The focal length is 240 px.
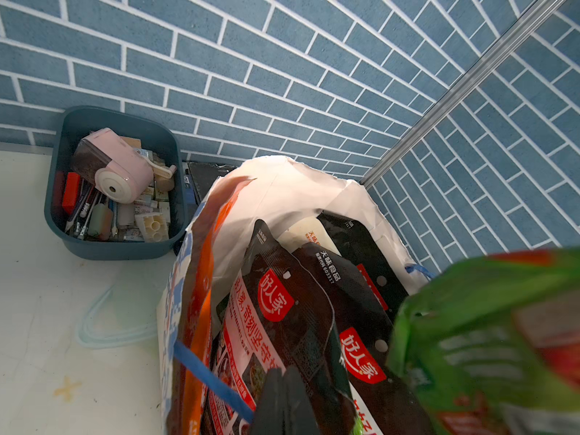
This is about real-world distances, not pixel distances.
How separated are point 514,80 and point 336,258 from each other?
2.337ft

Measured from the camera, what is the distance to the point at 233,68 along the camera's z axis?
0.430m

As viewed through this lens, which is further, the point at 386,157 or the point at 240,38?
the point at 386,157

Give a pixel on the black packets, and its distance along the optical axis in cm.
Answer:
[281,301], 18.1 cm

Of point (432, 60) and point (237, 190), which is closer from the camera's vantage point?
point (237, 190)

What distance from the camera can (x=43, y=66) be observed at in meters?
0.330

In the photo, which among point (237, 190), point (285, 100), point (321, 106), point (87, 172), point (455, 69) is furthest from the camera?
point (455, 69)

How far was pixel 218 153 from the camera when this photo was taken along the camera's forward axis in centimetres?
56.3

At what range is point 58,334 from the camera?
275 millimetres

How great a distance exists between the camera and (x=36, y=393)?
0.241 meters

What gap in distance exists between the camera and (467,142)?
685 mm

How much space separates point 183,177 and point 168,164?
78mm

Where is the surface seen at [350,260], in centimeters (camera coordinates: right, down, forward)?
(5.9, 4.0, 24.0)

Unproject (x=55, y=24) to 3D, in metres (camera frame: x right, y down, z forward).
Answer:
(-0.289, -0.222, 0.306)

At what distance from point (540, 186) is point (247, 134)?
678 millimetres

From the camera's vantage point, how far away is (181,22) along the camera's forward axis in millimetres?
353

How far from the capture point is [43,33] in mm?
307

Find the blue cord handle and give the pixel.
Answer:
(206, 373)

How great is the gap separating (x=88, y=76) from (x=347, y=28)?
1.386 ft
